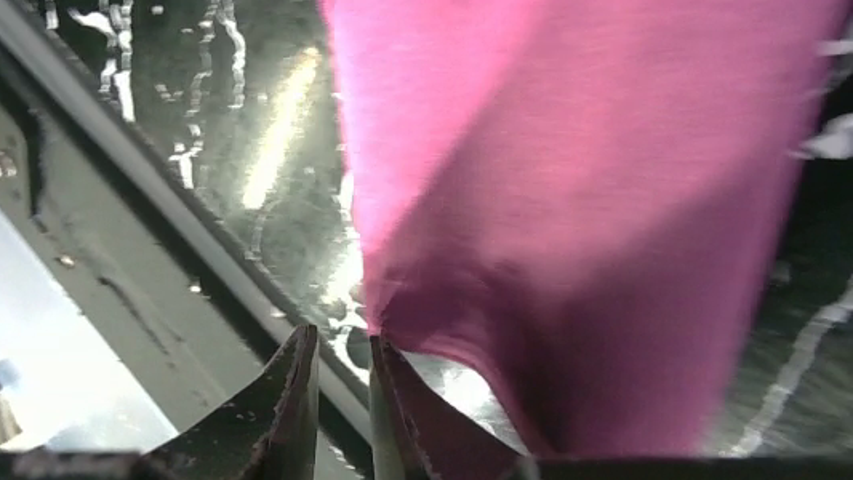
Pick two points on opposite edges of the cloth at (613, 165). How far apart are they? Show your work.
Real size ≈ 8.9 cm
Opposite edges: (349, 165), (797, 165)
Apparent size = 797 - 349 = 448 px
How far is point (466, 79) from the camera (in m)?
0.120
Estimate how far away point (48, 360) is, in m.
0.463
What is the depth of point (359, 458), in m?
0.227
